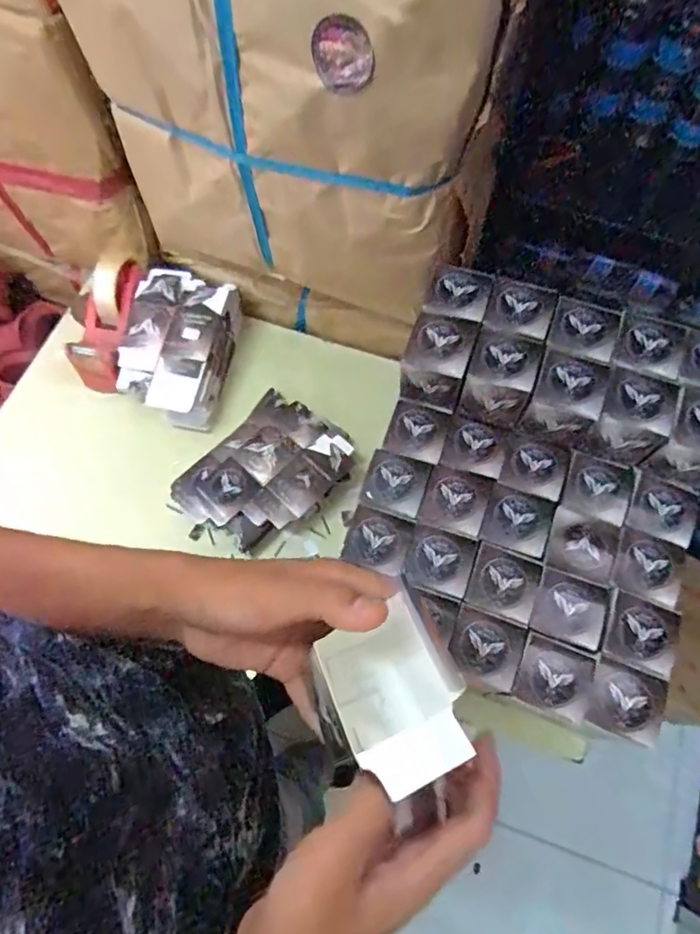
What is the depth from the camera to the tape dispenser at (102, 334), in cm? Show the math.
Edge pixels: (129, 259), (98, 393)
Actual span across the view ≈ 17.4 cm
Span in pixels = √((129 − 98)² + (393 − 259)²) = 138 px
Focal length ≈ 560 px
Depth = focal length × actual span ÷ span in pixels = 560 × 17.4 ÷ 138 = 70.6 cm
